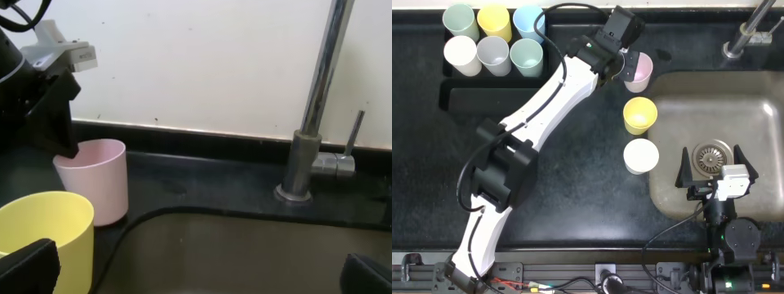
In the end effector's frame, the yellow cup at column 74, row 264's up/down displacement from the approach line is 96 mm down.
The left/right displacement of the yellow cup at column 74, row 264 relative to the tool tip is 96 mm left.
Centering the tool tip on the pink cup at column 93, row 178 calls for a sideways translation of 110 mm left.
The faucet at column 317, row 112 sits 326 mm from the gripper's fingertips.
The forward offset of the pink cup at column 93, row 178 from the gripper's fingertips along the gripper's pointing direction is 177 mm.
Depth-wise, along the approach, the yellow cup at column 74, row 264 lies in front of the fingers by 84 mm.
